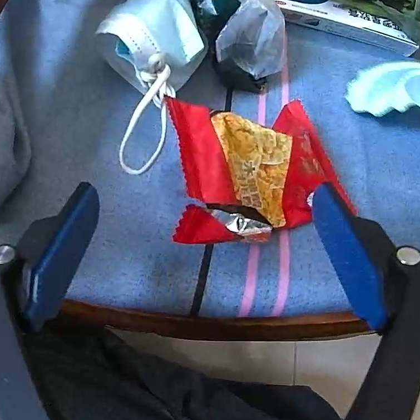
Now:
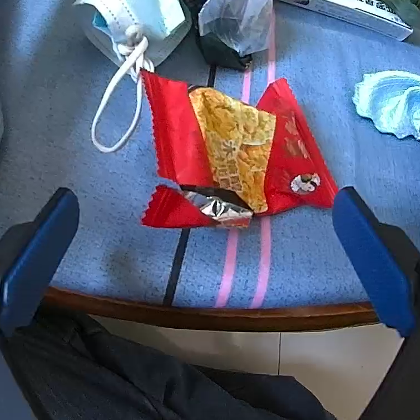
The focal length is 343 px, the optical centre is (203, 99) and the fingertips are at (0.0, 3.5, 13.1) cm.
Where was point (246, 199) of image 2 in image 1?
[265, 215]
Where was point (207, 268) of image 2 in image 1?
[231, 280]
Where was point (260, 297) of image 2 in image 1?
[280, 306]
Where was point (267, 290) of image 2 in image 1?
[286, 299]
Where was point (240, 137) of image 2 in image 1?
[259, 157]
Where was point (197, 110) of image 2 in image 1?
[219, 134]
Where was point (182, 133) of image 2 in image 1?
[206, 155]
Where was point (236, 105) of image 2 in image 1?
[255, 128]
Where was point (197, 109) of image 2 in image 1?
[220, 133]
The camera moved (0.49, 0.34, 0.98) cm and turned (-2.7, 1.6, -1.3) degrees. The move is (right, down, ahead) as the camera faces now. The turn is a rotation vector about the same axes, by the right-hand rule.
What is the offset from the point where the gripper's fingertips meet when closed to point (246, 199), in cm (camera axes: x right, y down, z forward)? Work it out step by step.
Match in image 1: (265, 215)
Lens distortion: small
With the camera's turn undone = (265, 215) rotated by (2.7, -1.6, 1.3) degrees = (252, 198)
Parallax in x = 252 - 246 = 6 px, too small to triangulate
Estimated depth ~ 13.8 cm
Right of the camera ~ 1.8 cm
Down from the camera ~ 4.2 cm
Offset = (right, down, depth) - fingertips = (1.8, 4.2, 13.8) - (0.0, 3.5, 13.1) = (1.8, 0.7, 0.7) cm
Between the fingers? maybe
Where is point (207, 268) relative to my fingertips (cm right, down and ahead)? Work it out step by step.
Match in image 1: (231, 280)
Lens distortion: too large to triangulate
Estimated depth ~ 12.6 cm
Right of the camera ~ 0.2 cm
Down from the camera ~ 6.8 cm
Offset = (right, down, depth) - fingertips = (0.2, 6.8, 12.6) - (0.0, 3.5, 13.1) = (0.2, 3.3, -0.5) cm
Between the fingers? no
